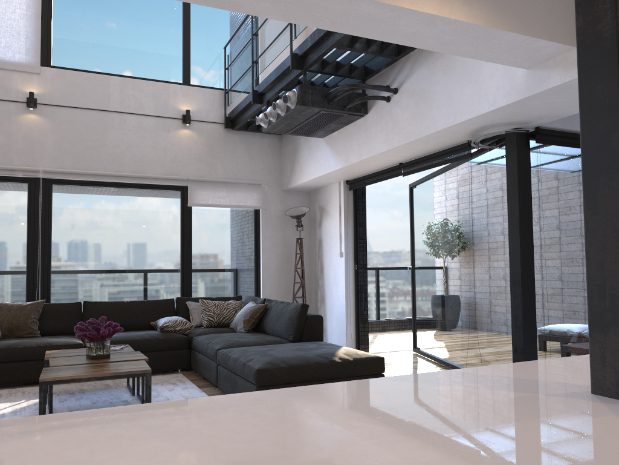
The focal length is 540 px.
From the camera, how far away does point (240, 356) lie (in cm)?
396

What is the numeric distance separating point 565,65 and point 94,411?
10.2 ft

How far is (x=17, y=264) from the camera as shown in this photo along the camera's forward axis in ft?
19.3

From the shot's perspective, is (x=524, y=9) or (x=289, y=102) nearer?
(x=524, y=9)

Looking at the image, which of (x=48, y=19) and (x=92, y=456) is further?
(x=48, y=19)

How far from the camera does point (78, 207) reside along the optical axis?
616 centimetres

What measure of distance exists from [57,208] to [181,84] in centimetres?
211

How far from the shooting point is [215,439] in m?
0.86

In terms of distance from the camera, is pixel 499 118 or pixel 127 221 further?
pixel 127 221

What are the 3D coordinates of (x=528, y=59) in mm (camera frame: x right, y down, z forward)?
(1308, -1083, 3198)

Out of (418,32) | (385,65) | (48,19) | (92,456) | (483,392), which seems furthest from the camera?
(48,19)

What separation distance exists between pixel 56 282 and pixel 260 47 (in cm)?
344

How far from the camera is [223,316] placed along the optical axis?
579 centimetres

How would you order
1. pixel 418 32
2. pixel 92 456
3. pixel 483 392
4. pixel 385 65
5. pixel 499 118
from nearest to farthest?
1. pixel 92 456
2. pixel 483 392
3. pixel 418 32
4. pixel 499 118
5. pixel 385 65

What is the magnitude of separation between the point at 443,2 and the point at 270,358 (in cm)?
246

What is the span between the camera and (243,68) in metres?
6.28

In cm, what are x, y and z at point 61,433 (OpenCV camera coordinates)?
(-42, 32, 91)

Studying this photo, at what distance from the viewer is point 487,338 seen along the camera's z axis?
15.2 feet

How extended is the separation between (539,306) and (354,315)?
101 inches

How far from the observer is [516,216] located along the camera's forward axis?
161 inches

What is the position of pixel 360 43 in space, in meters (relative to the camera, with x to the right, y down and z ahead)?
(0.42, -1.63, 4.45)

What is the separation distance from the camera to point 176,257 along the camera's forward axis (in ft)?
21.6

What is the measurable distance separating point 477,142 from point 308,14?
7.21ft
